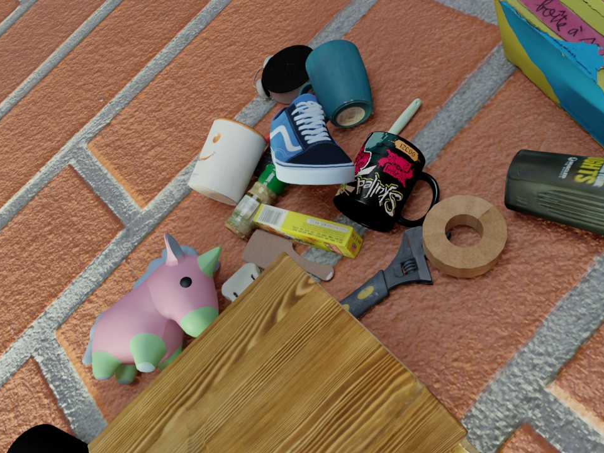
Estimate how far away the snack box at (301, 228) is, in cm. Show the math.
Edges: (255, 213), (360, 245)
True span across the line of sight ≈ 14.5 cm
Span in the image = √((360 - 255)² + (245 - 213)²) = 110 px
Focal length ≈ 580 px
Depth = focal length · true span / span in the image = 580 · 14.5 / 110 = 76.5 cm
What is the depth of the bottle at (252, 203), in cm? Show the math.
Edges: (274, 166), (228, 229)
True span across the line of sight ≈ 11.0 cm
Span in the image = √((274 - 228)² + (229 - 166)²) = 78 px
Depth = focal length · true span / span in the image = 580 · 11.0 / 78 = 81.8 cm
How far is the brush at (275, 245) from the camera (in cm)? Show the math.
Edges: (246, 243), (333, 275)
True span across the line of sight ≈ 12.4 cm
Span in the image = √((333 - 246)² + (275 - 243)²) = 93 px
Depth = focal length · true span / span in the image = 580 · 12.4 / 93 = 77.3 cm
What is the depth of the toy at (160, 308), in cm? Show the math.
Edges: (212, 249), (107, 379)
True span across the line of sight ≈ 22.2 cm
Span in the image = √((212 - 107)² + (379 - 249)²) = 167 px
Depth = focal length · true span / span in the image = 580 · 22.2 / 167 = 77.1 cm
